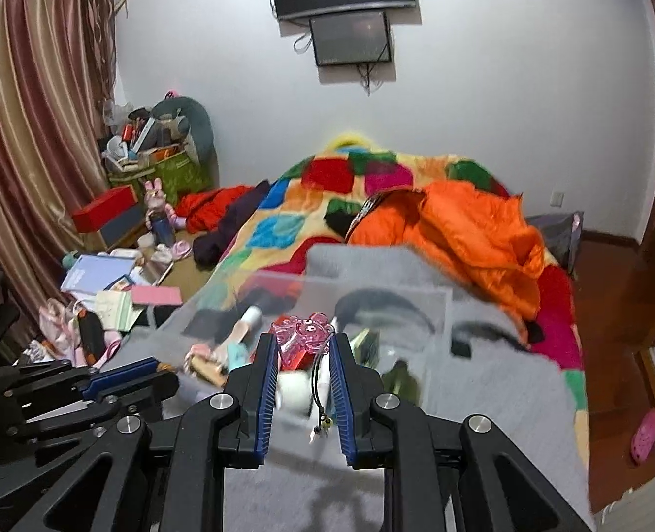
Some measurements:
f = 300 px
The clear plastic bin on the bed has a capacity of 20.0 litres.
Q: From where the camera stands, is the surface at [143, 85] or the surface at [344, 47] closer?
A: surface at [344, 47]
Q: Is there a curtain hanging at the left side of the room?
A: Yes, there is.
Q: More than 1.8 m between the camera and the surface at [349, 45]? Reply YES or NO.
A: NO
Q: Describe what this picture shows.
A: Black gripper jaws hold a shiny pink trinket above a clear plastic bin of assorted items on a bed, with a bright orange garment, a colourful patchwork cover and piles of belongings around it.
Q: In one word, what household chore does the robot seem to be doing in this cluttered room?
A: Tidying
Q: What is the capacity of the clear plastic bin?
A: The clear plastic bin has a capacity of 20.0 litres.
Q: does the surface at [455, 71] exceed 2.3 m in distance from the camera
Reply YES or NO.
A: NO
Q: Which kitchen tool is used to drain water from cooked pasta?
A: A colander
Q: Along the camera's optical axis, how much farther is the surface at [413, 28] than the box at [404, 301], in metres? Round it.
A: 0.9
